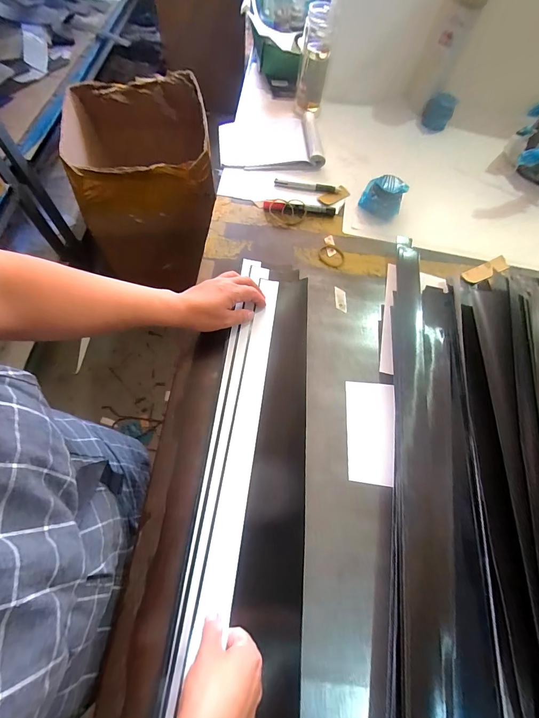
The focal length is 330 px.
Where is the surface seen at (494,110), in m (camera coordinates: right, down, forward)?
(0.522, -0.576, 0.753)

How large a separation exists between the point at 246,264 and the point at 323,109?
481 millimetres

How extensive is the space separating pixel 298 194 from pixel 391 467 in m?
0.53

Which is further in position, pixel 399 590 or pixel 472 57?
pixel 472 57

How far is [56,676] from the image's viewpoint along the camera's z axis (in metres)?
0.19

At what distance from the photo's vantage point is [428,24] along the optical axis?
65.4 cm

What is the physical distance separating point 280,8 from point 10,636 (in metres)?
1.32

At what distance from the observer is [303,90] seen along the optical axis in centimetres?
74.6

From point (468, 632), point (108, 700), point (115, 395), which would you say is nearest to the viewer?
point (108, 700)

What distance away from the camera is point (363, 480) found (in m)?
0.44

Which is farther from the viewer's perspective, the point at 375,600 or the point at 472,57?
the point at 472,57

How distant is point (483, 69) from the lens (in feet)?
2.20

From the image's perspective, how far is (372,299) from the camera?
55.8 centimetres

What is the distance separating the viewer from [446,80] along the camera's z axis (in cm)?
69.6

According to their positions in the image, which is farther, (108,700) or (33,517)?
(108,700)

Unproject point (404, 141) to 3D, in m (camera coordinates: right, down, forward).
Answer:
(0.306, -0.493, 0.738)

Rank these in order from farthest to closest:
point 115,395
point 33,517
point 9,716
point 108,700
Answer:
point 115,395, point 108,700, point 33,517, point 9,716

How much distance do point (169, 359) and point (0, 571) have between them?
1159 mm

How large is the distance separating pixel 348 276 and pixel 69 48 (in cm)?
105.2

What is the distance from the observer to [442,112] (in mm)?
720

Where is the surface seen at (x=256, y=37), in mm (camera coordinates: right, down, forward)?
(-32, -782, 791)

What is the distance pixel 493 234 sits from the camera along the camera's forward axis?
644mm

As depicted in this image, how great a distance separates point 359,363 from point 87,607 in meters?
0.44
